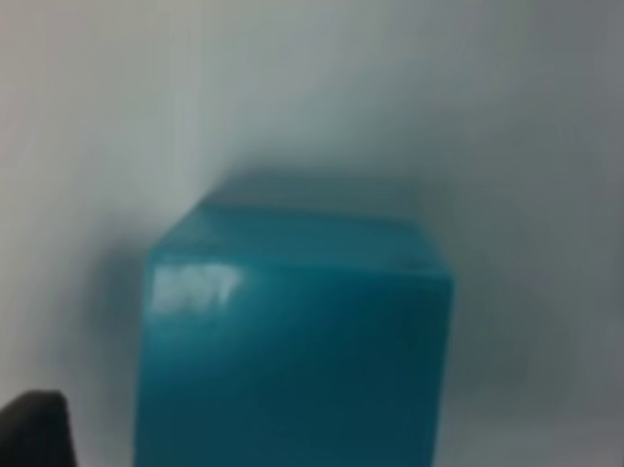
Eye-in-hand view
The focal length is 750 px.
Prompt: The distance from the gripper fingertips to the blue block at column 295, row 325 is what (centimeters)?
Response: 2.9

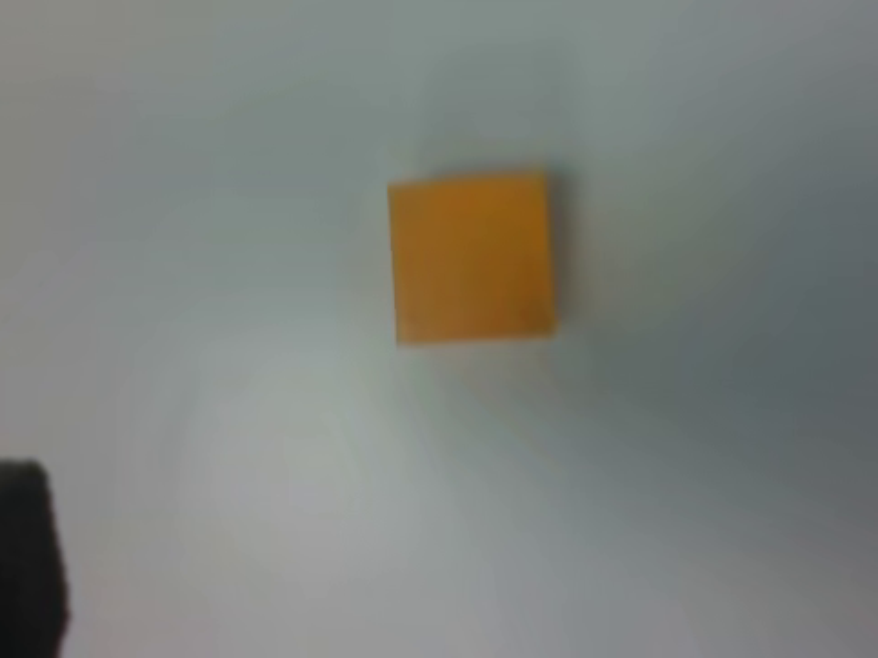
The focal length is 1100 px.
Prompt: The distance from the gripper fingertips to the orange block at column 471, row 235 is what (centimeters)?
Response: 15.9

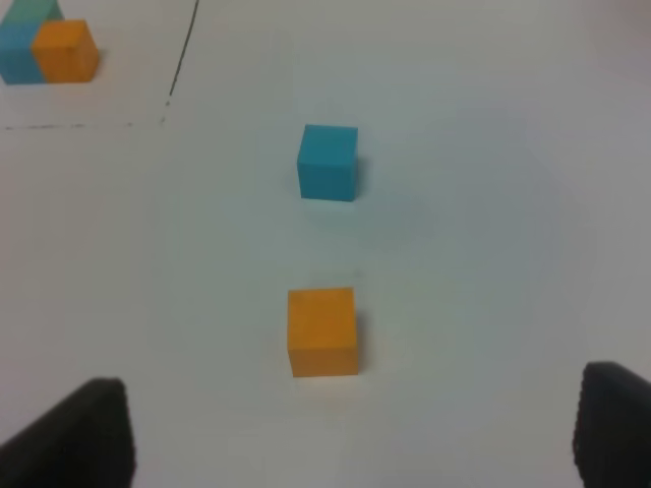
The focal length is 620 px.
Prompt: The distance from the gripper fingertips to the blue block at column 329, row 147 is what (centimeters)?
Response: 35.0

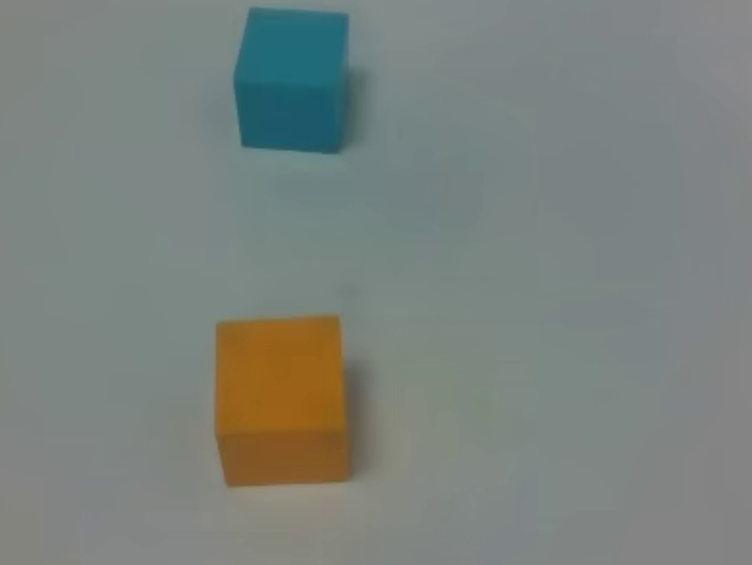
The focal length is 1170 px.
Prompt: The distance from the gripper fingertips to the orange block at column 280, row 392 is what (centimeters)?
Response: 24.4

